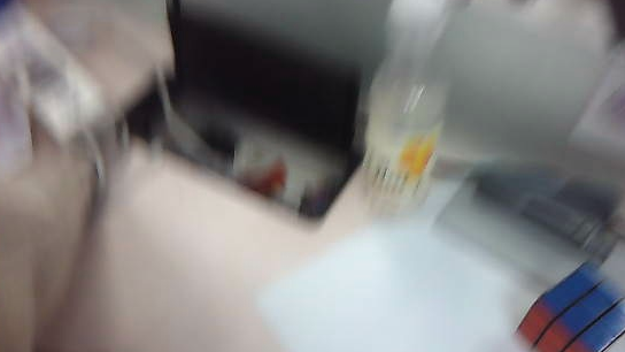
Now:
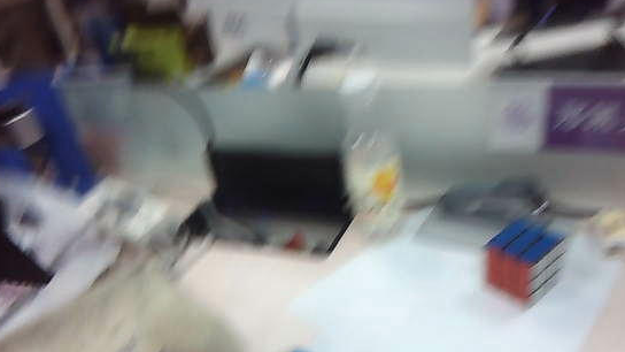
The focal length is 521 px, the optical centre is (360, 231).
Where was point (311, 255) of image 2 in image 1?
[296, 217]
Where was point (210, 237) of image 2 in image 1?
[159, 145]
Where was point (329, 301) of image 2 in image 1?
[309, 302]
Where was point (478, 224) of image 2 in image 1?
[522, 229]
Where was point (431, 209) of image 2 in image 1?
[464, 183]
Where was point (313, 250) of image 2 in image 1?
[298, 208]
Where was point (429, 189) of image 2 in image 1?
[468, 149]
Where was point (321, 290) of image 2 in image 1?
[301, 280]
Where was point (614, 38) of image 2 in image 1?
out of view
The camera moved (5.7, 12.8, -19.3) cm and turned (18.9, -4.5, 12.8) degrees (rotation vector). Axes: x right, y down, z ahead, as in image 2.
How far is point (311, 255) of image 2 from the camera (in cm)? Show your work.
In image 1: (296, 217)
Lens distortion: small
Without the rotation = (296, 217) rotated by (-18.9, 4.5, -12.8) degrees = (353, 403)
Shift in y = 403 - 255 = 148 px
Pixels from centre = 403 - 231 = 172 px
Depth = (focal length * move down - pixels from centre * move ahead) / shift = (521 * 12.8 - 172 * (-19.3)) / 148 = (6668.8 - (-3319.6)) / 148 = 9988.4 / 148 = 67.5 cm
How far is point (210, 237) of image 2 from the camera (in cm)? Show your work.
In image 1: (159, 145)
Lens distortion: small
Without the rotation = (159, 145) rotated by (-18.9, 4.5, -12.8) degrees = (208, 359)
Shift in y = 359 - 237 = 122 px
Pixels from centre = 359 - 231 = 128 px
Depth = (focal length * move down - pixels from centre * move ahead) / shift = (521 * 12.8 - 128 * (-19.3)) / 122 = (6668.8 - (-2470.4)) / 122 = 9139.2 / 122 = 74.9 cm
